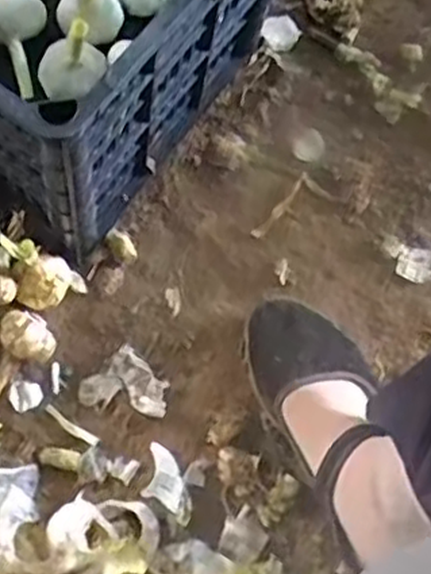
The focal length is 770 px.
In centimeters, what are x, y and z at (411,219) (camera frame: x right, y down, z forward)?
(17.2, -6.0, 69.6)

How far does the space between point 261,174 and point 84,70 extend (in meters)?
0.184

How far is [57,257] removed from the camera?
2.070ft

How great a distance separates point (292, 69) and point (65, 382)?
36.1 cm

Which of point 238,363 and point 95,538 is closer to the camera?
point 95,538

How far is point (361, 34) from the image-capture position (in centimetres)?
74.5

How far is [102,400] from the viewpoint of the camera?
2.040 ft

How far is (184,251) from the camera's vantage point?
66.9cm

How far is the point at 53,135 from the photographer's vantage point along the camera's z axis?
1.472 feet

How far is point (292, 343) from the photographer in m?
0.609

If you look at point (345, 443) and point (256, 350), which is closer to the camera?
point (345, 443)

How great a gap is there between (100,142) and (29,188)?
0.277 feet

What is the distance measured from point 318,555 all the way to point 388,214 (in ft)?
0.958

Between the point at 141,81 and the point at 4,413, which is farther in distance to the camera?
the point at 4,413

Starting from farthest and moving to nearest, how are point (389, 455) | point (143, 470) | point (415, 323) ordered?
point (415, 323) → point (143, 470) → point (389, 455)

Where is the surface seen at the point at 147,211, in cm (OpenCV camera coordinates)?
(-6.0, -6.8, 68.1)

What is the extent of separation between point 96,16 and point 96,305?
254mm

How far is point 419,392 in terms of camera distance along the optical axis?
493mm

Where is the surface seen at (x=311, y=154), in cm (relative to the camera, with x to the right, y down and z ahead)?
(8.6, -12.1, 70.4)

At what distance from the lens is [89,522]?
54.6 cm

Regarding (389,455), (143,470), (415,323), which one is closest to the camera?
(389,455)

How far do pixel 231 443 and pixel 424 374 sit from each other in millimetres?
185

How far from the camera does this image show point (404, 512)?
503 millimetres
